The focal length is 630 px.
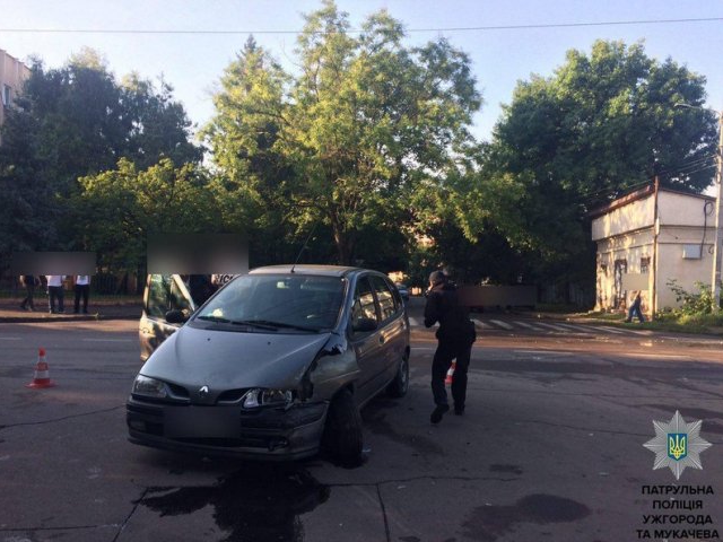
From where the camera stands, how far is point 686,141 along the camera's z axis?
33.0 meters

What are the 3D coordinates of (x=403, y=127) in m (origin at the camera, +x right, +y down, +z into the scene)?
(1.63, -5.55, 24.25)

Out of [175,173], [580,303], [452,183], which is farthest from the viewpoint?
[580,303]

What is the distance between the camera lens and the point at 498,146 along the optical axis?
111 ft

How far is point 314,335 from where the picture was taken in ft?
18.5

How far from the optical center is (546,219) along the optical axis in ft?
109

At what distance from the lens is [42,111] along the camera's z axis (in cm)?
4162

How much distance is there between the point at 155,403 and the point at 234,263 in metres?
10.9

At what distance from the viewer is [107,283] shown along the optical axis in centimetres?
2868

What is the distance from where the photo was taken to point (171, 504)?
4.52m

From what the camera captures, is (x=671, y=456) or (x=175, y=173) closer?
(x=671, y=456)

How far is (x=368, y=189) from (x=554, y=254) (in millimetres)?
13531

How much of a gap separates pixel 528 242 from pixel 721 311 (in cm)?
1124

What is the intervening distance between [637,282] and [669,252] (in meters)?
1.87

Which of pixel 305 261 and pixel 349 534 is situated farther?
pixel 305 261

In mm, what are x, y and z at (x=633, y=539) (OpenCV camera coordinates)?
(1803, 1780, 4183)

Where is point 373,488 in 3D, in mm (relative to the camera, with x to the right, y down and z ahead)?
(93, 1707, 4946)

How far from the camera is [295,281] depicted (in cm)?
663

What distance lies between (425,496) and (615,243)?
105 feet

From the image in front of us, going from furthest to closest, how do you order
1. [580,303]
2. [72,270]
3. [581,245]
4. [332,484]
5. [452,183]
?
1. [580,303]
2. [581,245]
3. [452,183]
4. [72,270]
5. [332,484]

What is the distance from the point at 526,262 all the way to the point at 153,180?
22.4 m

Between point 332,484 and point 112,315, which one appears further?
point 112,315

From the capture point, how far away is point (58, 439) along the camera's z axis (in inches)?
237
